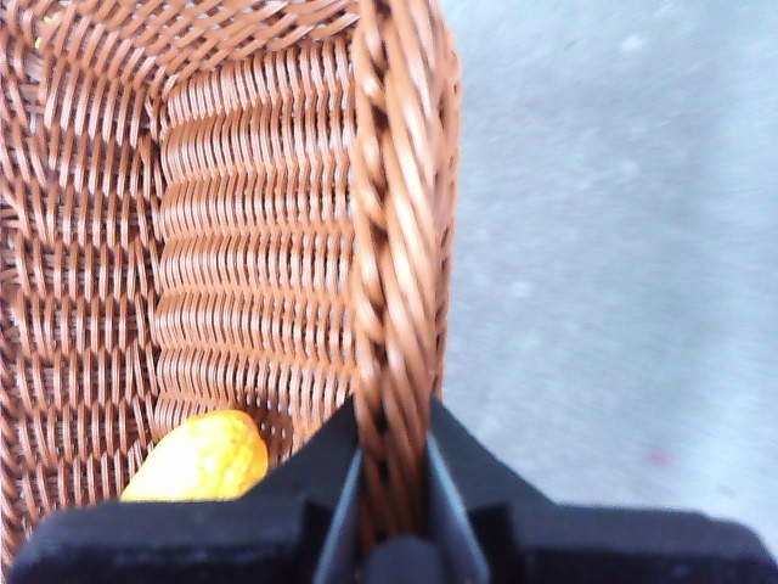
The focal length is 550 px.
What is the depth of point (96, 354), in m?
0.226
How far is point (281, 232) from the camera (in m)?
0.195
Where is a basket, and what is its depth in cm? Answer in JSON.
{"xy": [227, 170], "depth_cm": 21.2}
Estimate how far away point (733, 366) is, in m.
0.313
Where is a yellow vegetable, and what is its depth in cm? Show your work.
Pixel: (212, 456)
Edge pixels: (147, 457), (266, 453)
Apparent size = √((266 − 147)² + (457 − 453)²) = 119 px
Actual size ≈ 3.7 cm
Depth = focal length × actual size ÷ apparent size = 550 × 3.7 ÷ 119 = 17.1 cm
